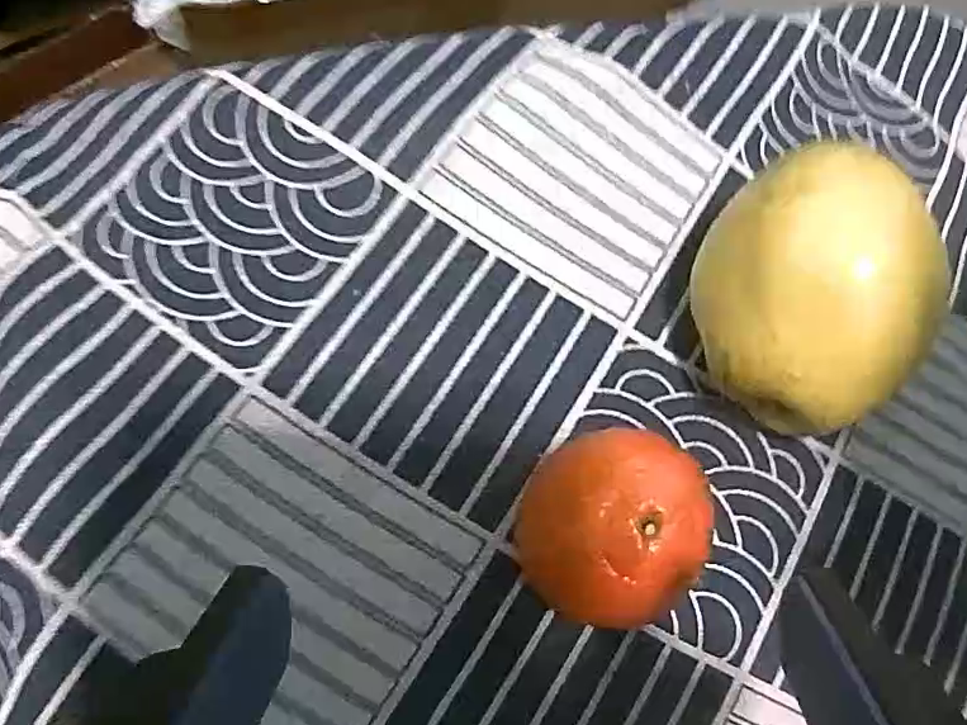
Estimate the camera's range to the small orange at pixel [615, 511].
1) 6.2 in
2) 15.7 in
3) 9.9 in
1)
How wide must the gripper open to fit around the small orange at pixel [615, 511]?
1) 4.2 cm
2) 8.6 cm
1)
